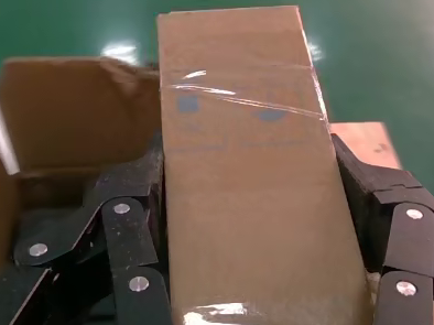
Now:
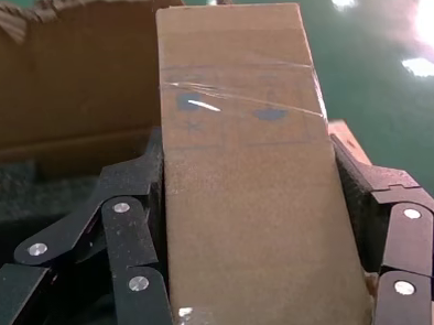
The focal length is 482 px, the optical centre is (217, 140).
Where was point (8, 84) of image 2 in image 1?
[112, 122]
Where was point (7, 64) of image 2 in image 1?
[115, 108]
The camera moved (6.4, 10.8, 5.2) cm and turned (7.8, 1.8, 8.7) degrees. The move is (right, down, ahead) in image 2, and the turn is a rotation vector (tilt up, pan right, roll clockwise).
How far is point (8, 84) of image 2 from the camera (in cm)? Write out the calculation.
Same point in image 1: (112, 122)
Lens distortion: small
Without the rotation = (112, 122) rotated by (-7.8, -1.8, -8.7) degrees = (99, 205)
Disparity in y = 205 - 84 = 121 px
Pixels from centre = 205 - 140 = 65 px
Depth = (focal length * move down - pixels from centre * move ahead) / disparity = (482 * 10.8 - 65 * 5.2) / 121 = (5205.6 - 338) / 121 = 4867.6 / 121 = 40.2 cm
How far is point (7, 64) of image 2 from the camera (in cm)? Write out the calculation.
Same point in image 1: (115, 108)
Lens distortion: small
Without the rotation = (115, 108) rotated by (-7.8, -1.8, -8.7) degrees = (100, 191)
Disparity in y = 191 - 64 = 127 px
Pixels from centre = 191 - 140 = 51 px
Depth = (focal length * move down - pixels from centre * move ahead) / disparity = (482 * 10.8 - 51 * 5.2) / 127 = (5205.6 - 265.2) / 127 = 4940.4 / 127 = 38.9 cm
